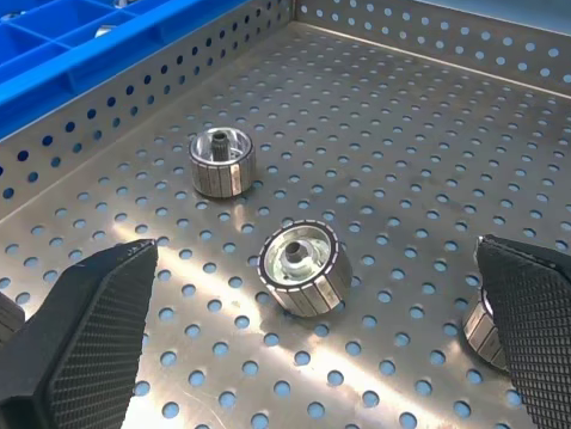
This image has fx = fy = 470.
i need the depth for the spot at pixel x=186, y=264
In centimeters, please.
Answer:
about 25.2 cm
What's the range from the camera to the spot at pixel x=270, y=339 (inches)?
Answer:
about 8.7 in
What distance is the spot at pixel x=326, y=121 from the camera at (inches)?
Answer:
about 13.6 in
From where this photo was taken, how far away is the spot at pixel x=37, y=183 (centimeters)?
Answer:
about 28.2 cm
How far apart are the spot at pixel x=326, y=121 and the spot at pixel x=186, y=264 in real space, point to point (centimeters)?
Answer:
about 15.7 cm
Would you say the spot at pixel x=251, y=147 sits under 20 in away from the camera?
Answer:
yes
